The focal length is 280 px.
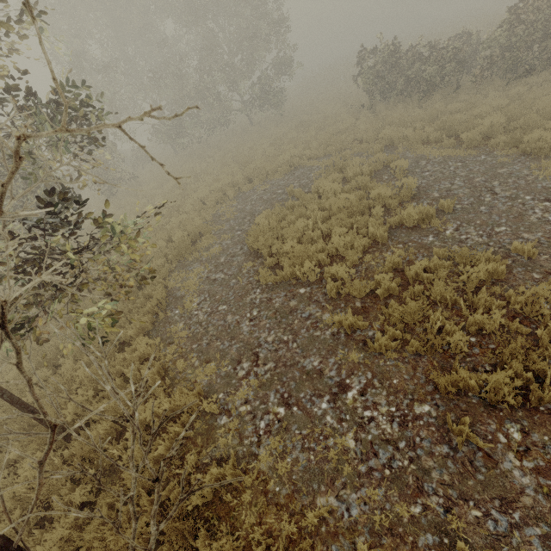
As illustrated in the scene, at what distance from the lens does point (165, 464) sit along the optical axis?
2.41 m

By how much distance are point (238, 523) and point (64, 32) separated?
27646 millimetres

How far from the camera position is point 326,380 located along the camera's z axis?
4.91 m

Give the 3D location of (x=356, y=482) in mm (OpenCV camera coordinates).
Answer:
(1088, 2770, 3686)

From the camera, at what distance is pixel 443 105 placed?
13609mm

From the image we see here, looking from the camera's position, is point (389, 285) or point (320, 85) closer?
point (389, 285)

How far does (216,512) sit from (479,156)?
1222 centimetres

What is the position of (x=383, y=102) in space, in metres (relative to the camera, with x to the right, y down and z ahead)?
(6.81, -10.88, 17.36)

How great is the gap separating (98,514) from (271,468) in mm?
2689

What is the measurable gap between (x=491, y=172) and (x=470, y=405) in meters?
7.79

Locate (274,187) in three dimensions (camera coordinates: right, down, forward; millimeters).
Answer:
(-62, -4229, 13203)

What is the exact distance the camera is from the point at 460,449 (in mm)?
3557

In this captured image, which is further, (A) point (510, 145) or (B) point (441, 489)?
(A) point (510, 145)

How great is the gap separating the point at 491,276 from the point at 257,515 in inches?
227

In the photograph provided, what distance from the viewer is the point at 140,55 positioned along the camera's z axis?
80.9ft

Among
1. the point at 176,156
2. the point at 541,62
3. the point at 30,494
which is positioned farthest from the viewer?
the point at 176,156

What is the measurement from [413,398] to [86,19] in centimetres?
3196

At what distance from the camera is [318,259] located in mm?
7512

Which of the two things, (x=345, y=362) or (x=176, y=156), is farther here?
(x=176, y=156)

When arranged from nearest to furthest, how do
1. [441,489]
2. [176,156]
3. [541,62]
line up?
1. [441,489]
2. [541,62]
3. [176,156]

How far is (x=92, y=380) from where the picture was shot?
6.33 m

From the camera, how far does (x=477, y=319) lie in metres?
4.68

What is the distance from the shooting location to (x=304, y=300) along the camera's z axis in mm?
6641
